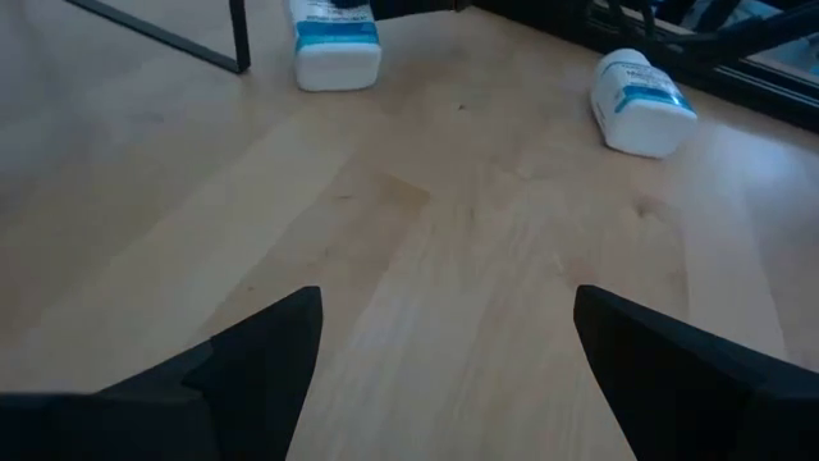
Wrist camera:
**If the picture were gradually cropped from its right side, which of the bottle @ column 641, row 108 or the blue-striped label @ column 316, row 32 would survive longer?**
the blue-striped label

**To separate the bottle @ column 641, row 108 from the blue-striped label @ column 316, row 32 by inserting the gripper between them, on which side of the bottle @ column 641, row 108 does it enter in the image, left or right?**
left

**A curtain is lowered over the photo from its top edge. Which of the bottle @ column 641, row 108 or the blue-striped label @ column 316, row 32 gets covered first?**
the blue-striped label

